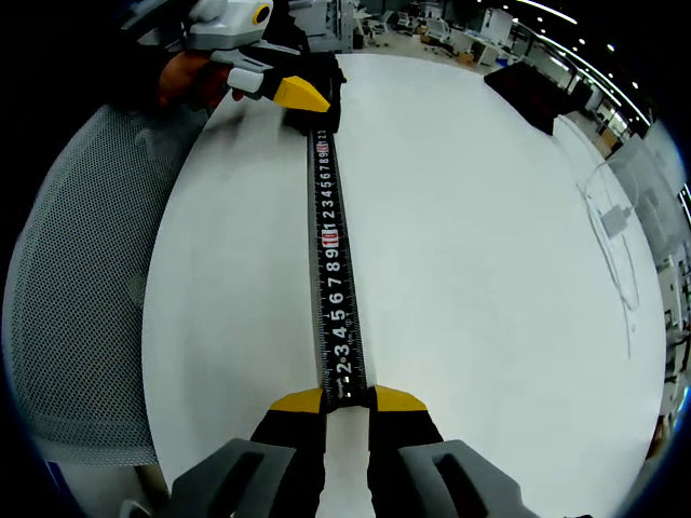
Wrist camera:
Query: From this vantage point, how far off is the spot at pixel (x=505, y=175)? Reply in plain English.
Result: That's 193 millimetres.
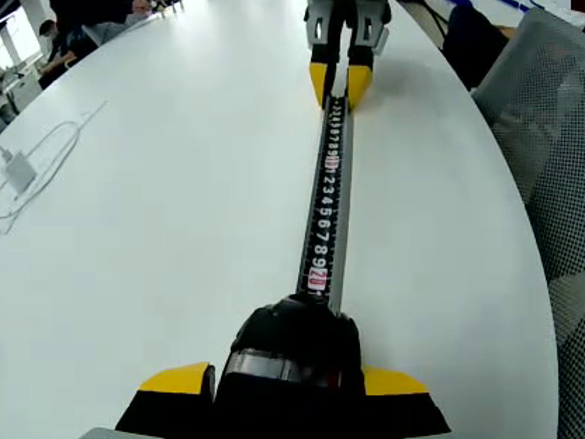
Query: From this vantage point, how far off is the spot at pixel (x=509, y=283)? Reply in plain English.
Result: That's 167 millimetres.
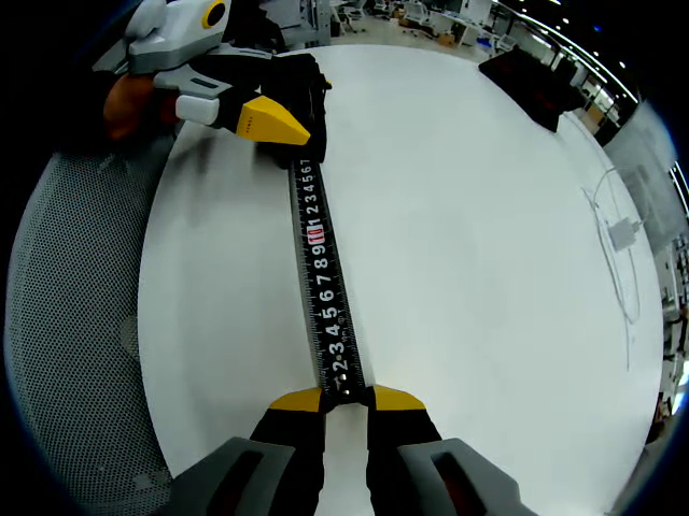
Query: From this vantage point, how far off is the spot at pixel (x=310, y=382)? Reply in plain English.
Result: That's 127 millimetres.
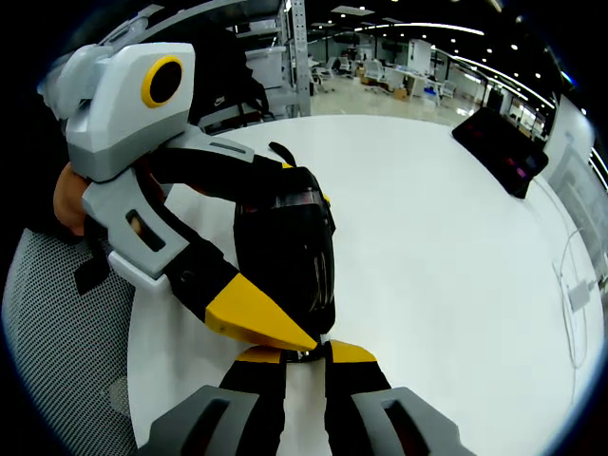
Query: From this vantage point, how far off is the spot at pixel (x=212, y=140)? Reply in plain English.
Result: That's 137 millimetres.
